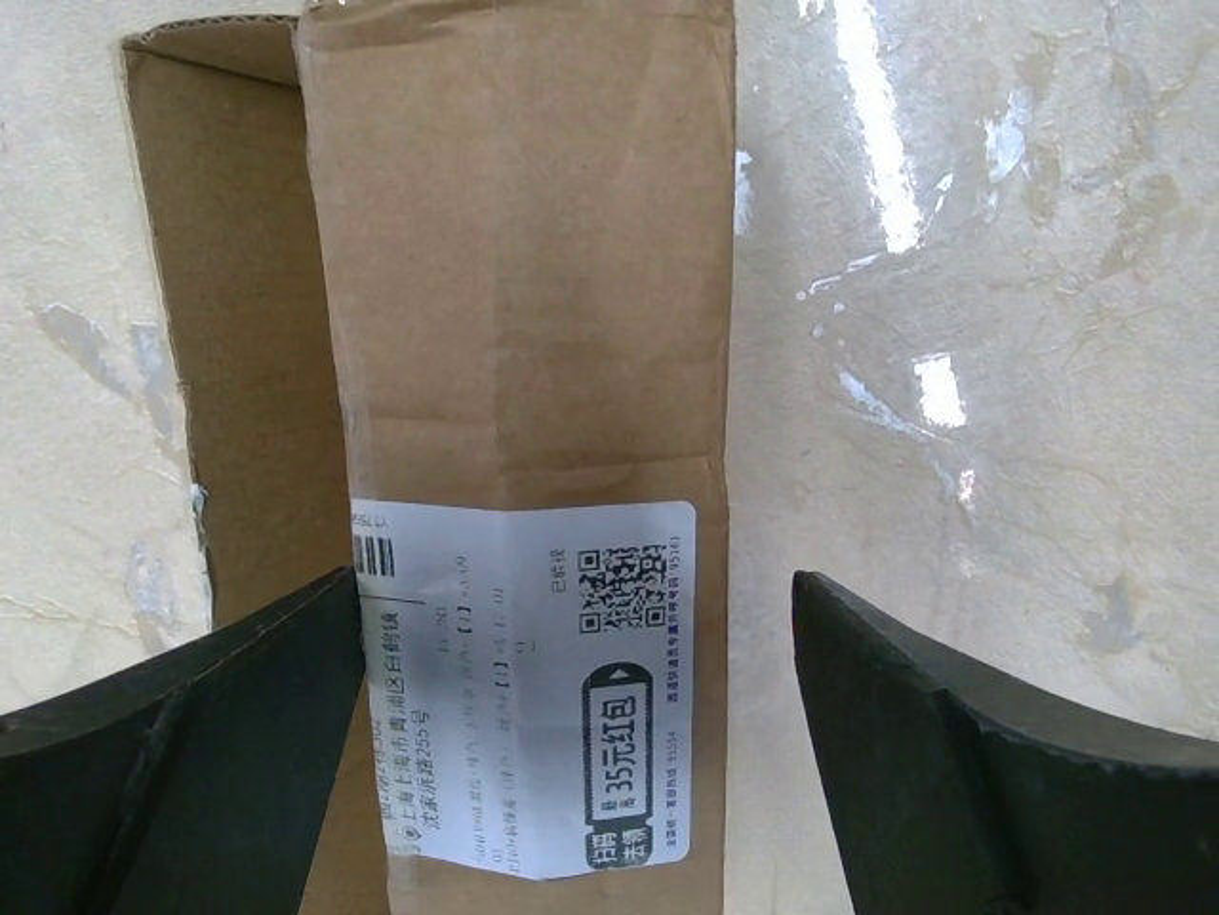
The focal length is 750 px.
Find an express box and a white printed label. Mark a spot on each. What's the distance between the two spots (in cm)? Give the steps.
Express box: pixel (524, 286), depth ≈ 11.9 cm
White printed label: pixel (524, 687), depth ≈ 13.3 cm
Difference in the image plane ≈ 6.8 cm
Depth difference = 13.3 - 11.9 = 1.4 cm
Straight-line distance = sqrt(difference in the image plane^2 + depth difference^2) = sqrt(6.8^2 + 1.4^2) = 6.9 cm
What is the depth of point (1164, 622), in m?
0.203
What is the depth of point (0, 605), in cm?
24.0
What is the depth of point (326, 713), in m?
0.123
